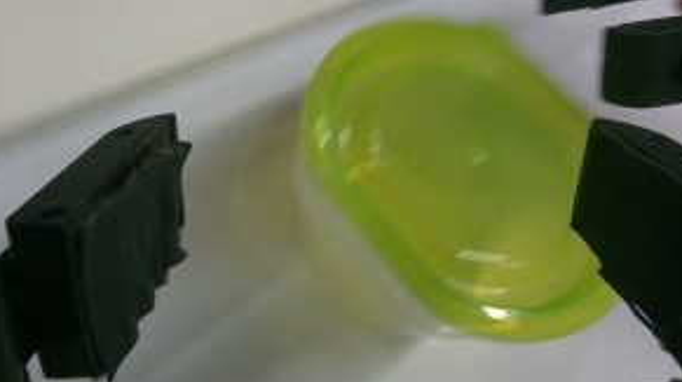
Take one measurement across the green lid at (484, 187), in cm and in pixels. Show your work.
Real size: about 10.2 cm
Endpoints: (351, 36), (599, 317)
Apparent size = sqrt((599 - 351)^2 + (317 - 36)^2) = 375 px
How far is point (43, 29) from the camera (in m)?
0.178
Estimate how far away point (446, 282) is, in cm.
12.0
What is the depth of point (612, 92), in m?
0.147
